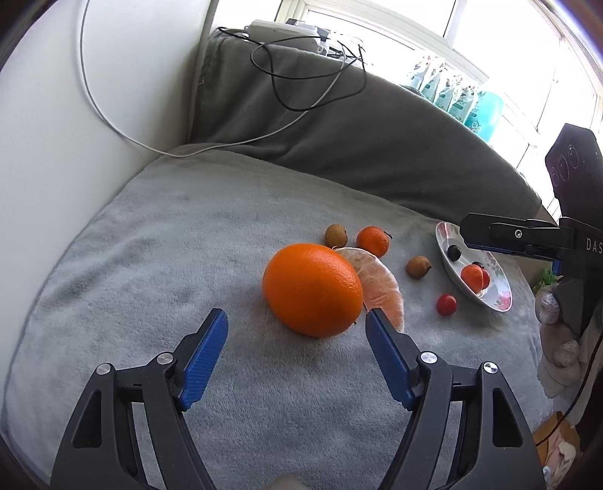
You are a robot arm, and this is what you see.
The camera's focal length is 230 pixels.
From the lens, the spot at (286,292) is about 6 in away.
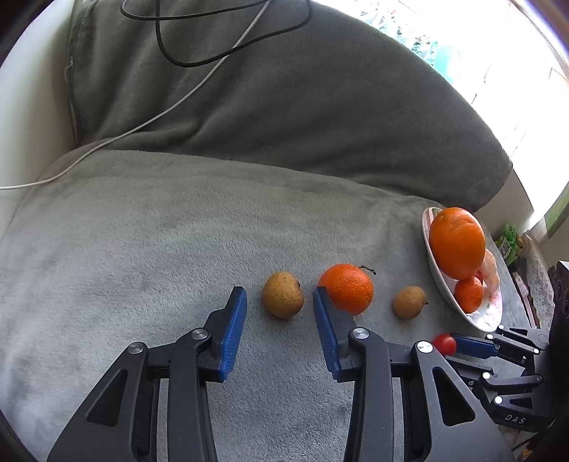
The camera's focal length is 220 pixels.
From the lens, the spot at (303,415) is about 4 in away.
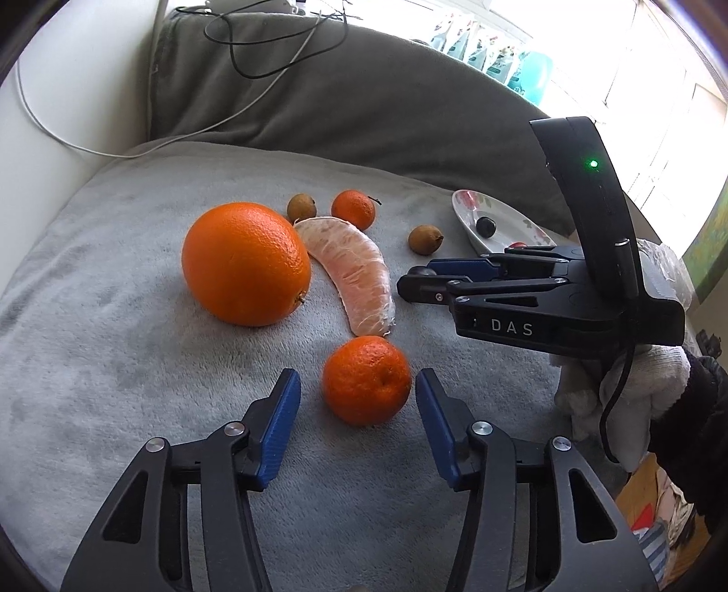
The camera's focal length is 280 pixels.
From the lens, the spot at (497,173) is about 15 in away.
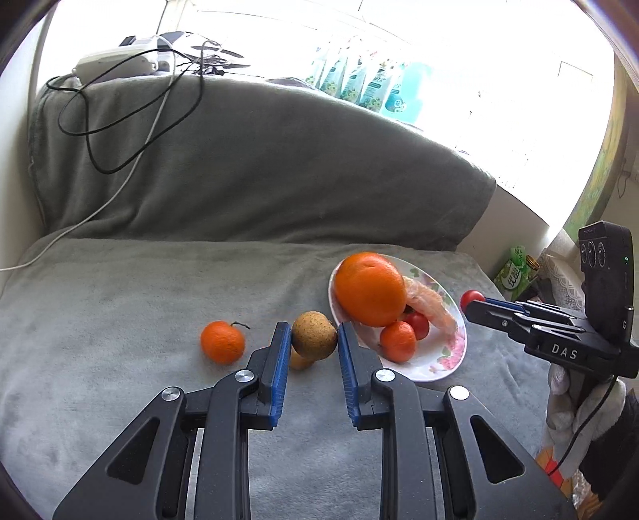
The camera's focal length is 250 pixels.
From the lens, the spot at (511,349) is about 11 in away.
